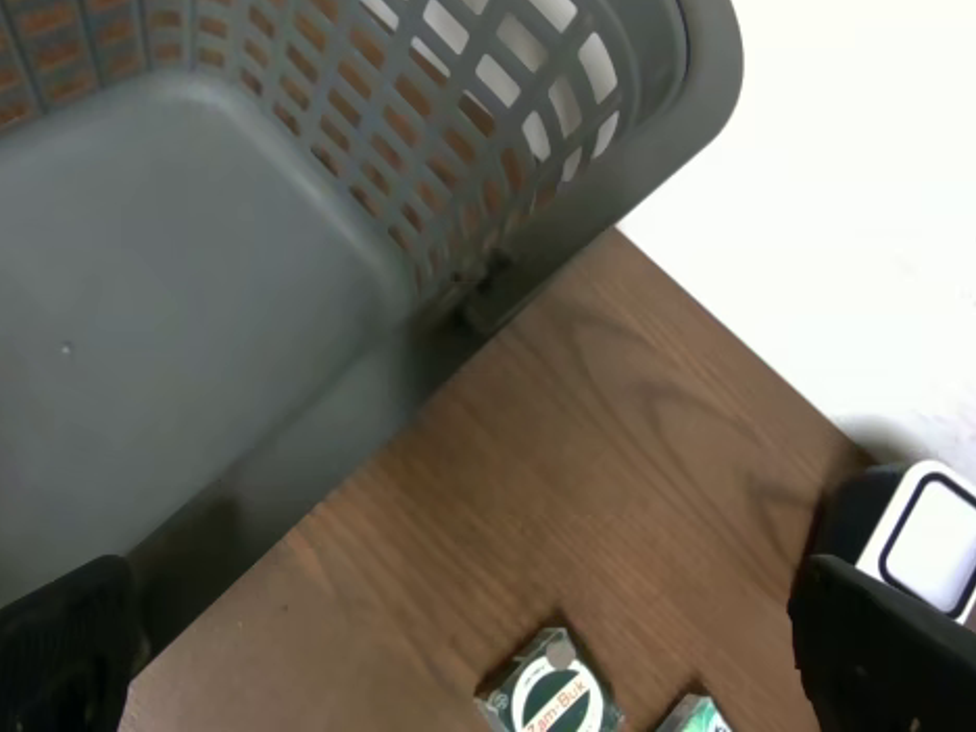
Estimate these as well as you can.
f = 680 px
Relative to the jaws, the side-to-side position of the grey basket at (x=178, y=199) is 6.4 inches to the left.
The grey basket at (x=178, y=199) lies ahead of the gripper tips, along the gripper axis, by 12.6 inches.
